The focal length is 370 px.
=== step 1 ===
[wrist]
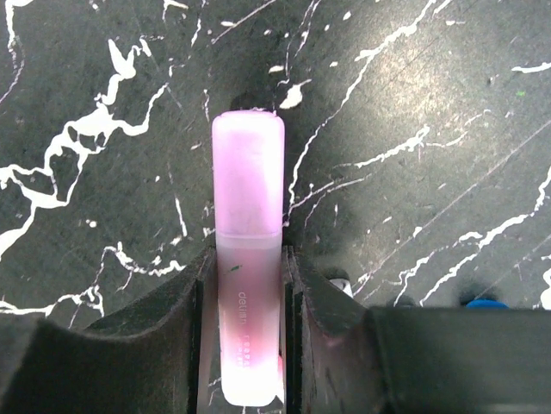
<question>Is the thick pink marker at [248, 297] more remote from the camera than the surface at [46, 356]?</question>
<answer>Yes.</answer>
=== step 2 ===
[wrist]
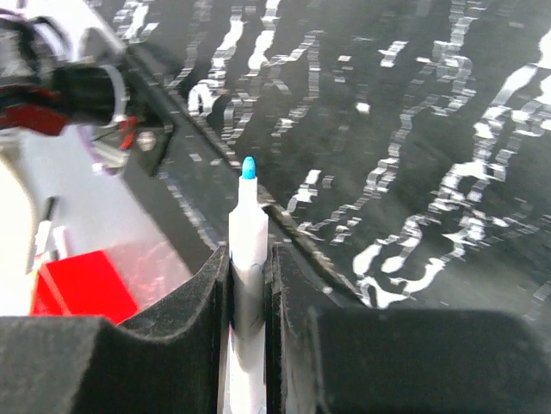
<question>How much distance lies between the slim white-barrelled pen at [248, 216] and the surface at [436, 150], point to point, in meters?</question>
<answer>Roughly 0.132 metres.</answer>
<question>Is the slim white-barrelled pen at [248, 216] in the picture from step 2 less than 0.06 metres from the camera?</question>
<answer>No.</answer>
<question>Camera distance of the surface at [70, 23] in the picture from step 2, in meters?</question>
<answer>Roughly 0.469 metres.</answer>
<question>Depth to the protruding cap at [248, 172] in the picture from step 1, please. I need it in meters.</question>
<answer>Roughly 0.119 metres.</answer>
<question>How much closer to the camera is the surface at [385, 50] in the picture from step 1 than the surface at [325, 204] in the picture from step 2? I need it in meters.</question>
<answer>0.140 metres.</answer>
